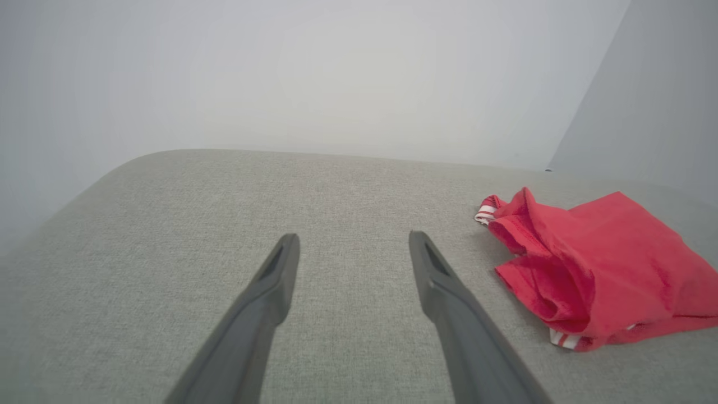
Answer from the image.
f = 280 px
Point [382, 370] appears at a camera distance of 18.8 cm.
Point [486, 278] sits 25.4 cm from the camera.
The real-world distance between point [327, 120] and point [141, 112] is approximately 40.8 cm.
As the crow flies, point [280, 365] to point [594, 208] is 35.8 cm.
